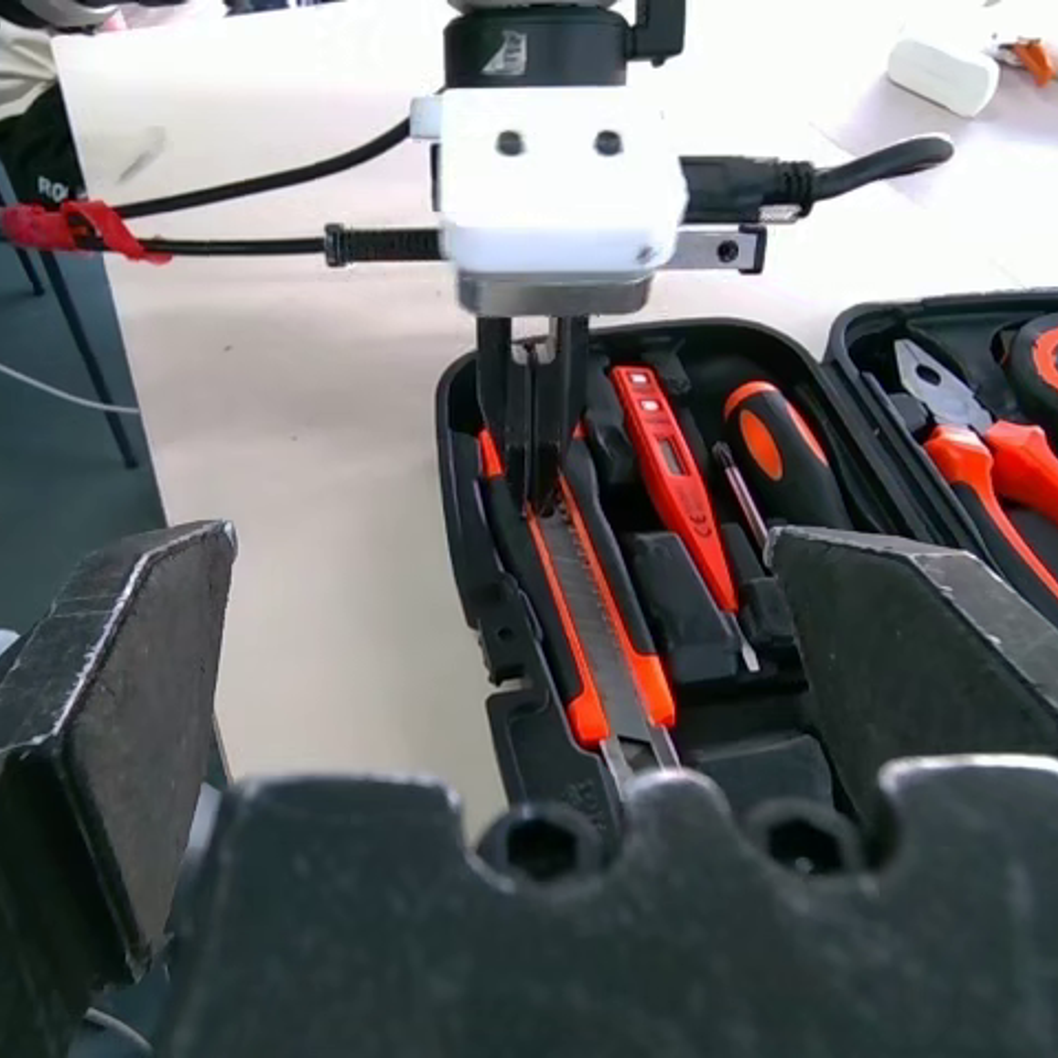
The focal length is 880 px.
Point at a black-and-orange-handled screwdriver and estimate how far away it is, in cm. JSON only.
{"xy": [776, 450], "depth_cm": 27.9}
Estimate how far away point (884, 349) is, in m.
0.318
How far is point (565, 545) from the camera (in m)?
0.265
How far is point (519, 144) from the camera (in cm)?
16.5
